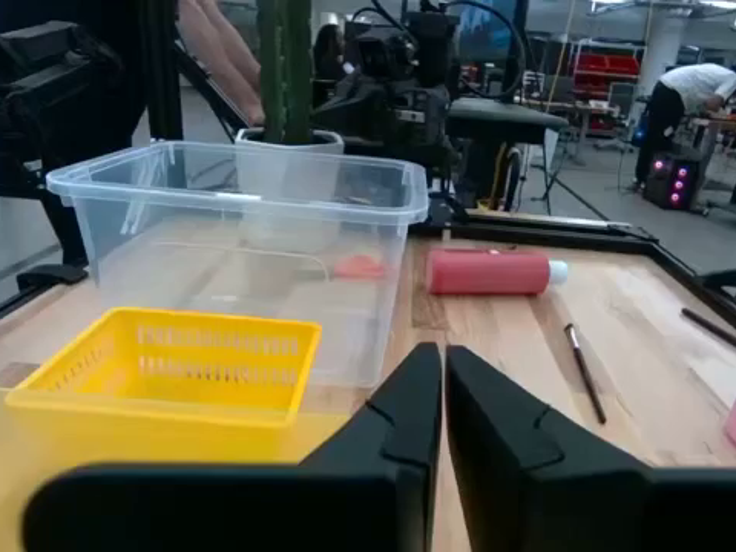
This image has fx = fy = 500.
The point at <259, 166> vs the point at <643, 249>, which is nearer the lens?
the point at <259, 166>
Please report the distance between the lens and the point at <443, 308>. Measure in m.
0.526 metres
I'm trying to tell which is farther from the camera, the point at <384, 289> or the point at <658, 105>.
the point at <658, 105>
